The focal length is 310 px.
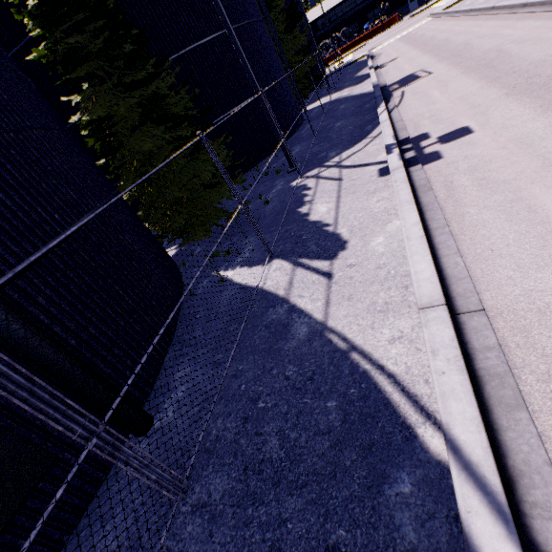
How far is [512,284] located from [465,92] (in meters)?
9.83

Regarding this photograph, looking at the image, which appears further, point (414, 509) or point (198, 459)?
point (198, 459)

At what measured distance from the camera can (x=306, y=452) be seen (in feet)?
12.2

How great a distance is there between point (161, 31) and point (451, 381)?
58.2 ft

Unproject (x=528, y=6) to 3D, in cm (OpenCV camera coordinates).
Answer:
(1256, -1337, 1585)

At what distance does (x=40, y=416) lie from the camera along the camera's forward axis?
2.61 m

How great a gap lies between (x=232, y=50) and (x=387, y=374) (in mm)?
18052

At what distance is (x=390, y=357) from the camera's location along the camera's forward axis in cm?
423

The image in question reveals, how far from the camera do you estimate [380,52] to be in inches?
1332

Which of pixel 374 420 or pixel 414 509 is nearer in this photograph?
pixel 414 509

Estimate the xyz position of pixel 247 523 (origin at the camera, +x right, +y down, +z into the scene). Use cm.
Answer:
(-30, 265, 316)

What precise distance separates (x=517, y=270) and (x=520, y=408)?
2068mm

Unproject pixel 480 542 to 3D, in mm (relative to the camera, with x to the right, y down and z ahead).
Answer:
(1468, 1915, 2130)

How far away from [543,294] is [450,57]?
17364 mm

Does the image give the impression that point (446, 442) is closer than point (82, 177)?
Yes

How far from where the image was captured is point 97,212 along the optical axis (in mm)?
3689

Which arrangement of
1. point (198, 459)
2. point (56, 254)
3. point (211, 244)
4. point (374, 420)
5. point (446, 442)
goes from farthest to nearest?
point (211, 244) > point (56, 254) > point (198, 459) > point (374, 420) > point (446, 442)

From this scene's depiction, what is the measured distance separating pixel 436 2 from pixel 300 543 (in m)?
68.4

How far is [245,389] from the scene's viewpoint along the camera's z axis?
463cm

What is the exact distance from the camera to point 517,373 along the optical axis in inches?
124

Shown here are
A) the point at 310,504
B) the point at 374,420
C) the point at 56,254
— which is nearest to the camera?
the point at 310,504

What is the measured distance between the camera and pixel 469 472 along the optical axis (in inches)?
97.3

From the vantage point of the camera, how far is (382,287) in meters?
5.41
